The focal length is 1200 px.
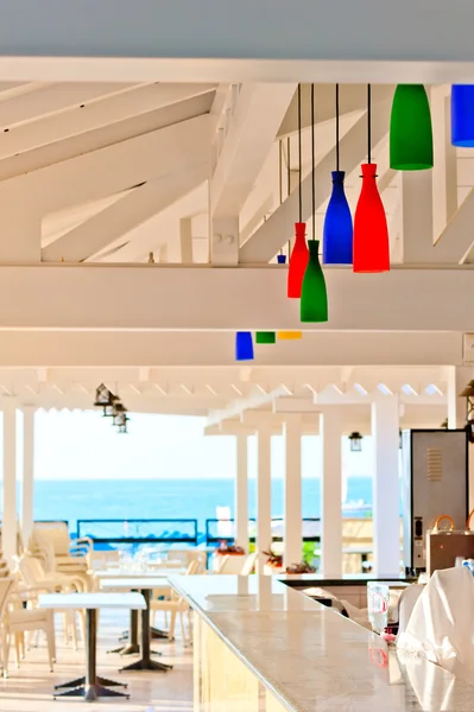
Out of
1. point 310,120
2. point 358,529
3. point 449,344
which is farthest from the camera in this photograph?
point 358,529

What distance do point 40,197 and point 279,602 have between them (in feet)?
8.03

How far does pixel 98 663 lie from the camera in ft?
35.8

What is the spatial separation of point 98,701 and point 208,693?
11.7 feet

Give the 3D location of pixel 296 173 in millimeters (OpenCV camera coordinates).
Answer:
(367, -1127, 7395)

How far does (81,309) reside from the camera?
6.48 meters

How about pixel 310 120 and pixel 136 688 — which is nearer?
pixel 310 120

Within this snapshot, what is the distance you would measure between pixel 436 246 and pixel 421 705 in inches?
161

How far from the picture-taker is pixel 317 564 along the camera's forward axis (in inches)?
717

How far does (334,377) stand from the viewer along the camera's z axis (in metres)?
11.8

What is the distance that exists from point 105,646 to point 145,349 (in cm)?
401

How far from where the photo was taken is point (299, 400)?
13.6 meters

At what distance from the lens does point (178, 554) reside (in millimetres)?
14594

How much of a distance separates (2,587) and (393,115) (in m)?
7.34

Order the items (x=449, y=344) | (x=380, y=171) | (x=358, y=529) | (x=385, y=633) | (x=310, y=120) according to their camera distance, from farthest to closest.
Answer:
(x=358, y=529), (x=449, y=344), (x=380, y=171), (x=310, y=120), (x=385, y=633)

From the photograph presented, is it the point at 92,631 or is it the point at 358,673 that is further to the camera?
the point at 92,631

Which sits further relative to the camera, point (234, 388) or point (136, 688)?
point (234, 388)

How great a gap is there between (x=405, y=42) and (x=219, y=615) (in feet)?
9.77

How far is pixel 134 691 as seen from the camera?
9500mm

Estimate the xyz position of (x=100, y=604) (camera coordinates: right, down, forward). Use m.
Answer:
(-1.08, 1.97, 9.48)

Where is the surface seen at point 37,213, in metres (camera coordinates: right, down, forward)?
(-1.05, -0.75, 6.27)

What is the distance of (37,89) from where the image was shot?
212 inches

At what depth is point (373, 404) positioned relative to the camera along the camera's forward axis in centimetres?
1263
